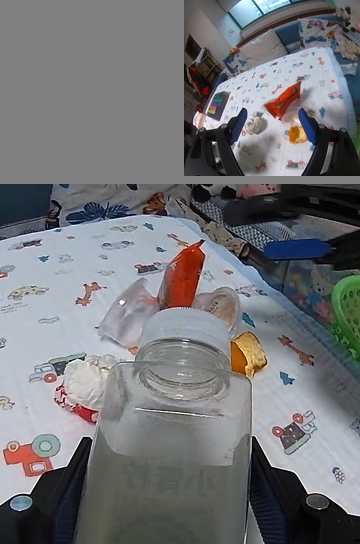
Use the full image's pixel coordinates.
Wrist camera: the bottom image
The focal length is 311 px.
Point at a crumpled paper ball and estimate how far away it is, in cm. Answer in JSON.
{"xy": [86, 381], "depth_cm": 20.1}
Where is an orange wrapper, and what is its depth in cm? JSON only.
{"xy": [184, 274], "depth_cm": 25.9}
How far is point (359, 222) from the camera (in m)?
0.16
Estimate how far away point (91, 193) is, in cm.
100.1
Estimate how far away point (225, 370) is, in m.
0.12
